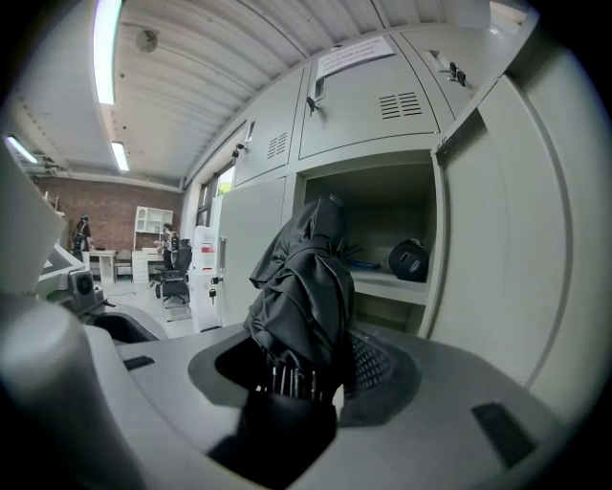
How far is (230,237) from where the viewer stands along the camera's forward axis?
387 millimetres

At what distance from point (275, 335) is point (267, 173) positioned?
0.368 metres

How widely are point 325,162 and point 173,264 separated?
9.661 feet

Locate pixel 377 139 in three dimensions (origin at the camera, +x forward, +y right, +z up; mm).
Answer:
(187, 113, 171)

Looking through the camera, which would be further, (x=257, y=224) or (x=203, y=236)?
(x=203, y=236)

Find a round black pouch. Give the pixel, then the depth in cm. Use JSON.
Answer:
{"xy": [413, 260], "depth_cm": 26.6}

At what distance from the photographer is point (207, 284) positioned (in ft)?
4.256

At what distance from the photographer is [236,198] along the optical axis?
15.11 inches

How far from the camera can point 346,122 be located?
0.710ft

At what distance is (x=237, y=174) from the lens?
444mm

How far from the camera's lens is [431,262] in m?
0.234

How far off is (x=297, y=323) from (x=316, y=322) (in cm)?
1.0

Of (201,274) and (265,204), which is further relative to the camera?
(201,274)

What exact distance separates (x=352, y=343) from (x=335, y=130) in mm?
320

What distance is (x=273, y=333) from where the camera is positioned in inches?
2.68

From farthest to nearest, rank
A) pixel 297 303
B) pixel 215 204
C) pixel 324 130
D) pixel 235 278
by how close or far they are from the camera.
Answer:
pixel 215 204
pixel 235 278
pixel 324 130
pixel 297 303

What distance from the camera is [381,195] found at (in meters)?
0.357

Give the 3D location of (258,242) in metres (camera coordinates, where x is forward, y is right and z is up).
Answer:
(0.330, -0.112, 0.007)
